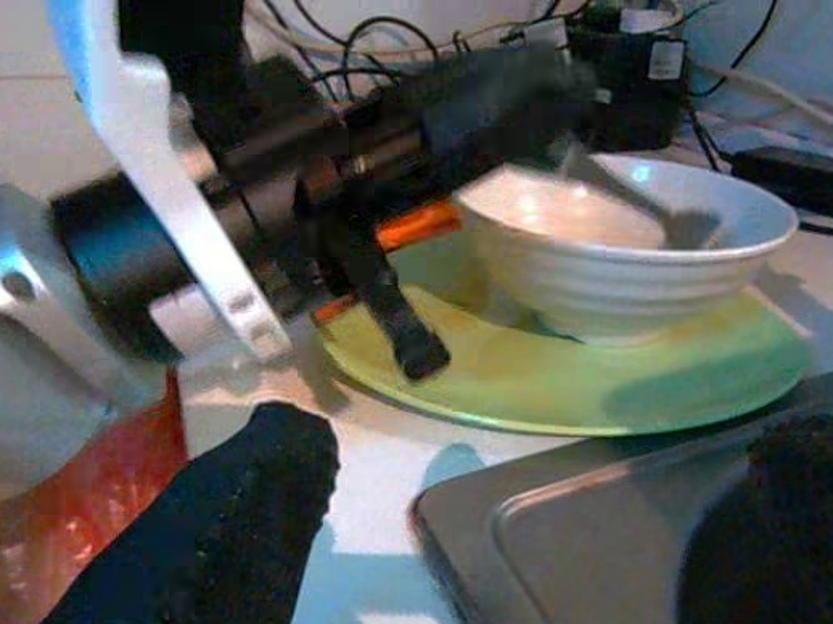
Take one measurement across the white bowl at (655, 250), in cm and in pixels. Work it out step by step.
Actual size: about 12.1 cm
Opposite edges: (475, 250), (771, 250)
Size in pixels = 771 - 475 = 296 px
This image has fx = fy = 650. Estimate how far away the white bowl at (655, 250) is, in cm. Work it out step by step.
Distance from the camera = focal length * actual size / size in pixels = 650 * 12.1 / 296 = 26.6 cm
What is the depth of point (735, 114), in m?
0.641
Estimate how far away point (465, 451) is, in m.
0.257
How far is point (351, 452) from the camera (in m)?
0.258
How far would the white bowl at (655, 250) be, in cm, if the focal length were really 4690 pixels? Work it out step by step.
Distance from the camera = focal length * actual size / size in pixels = 4690 * 12.1 / 296 = 191.7 cm
